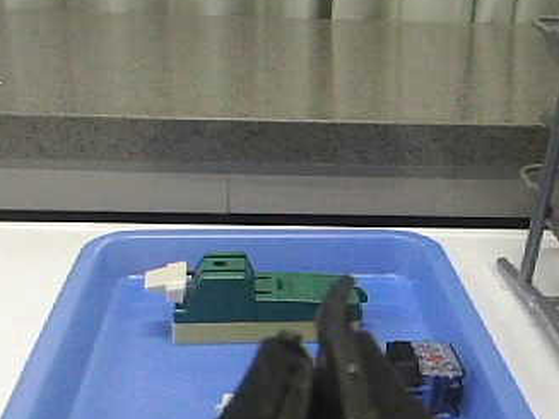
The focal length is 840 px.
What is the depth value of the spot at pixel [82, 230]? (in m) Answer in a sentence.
The distance from the camera to the spot at pixel [82, 230] is 0.712 m.

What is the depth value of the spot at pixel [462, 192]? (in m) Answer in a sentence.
The distance from the camera to the spot at pixel [462, 192] is 0.732 m.

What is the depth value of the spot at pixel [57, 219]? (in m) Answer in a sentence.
The distance from the camera to the spot at pixel [57, 219] is 0.739 m.

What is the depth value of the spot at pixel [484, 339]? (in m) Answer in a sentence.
The distance from the camera to the spot at pixel [484, 339] is 0.492 m.

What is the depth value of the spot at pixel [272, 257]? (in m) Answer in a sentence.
The distance from the camera to the spot at pixel [272, 257] is 0.632 m.

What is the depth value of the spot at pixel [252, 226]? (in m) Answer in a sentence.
The distance from the camera to the spot at pixel [252, 226] is 0.745 m.

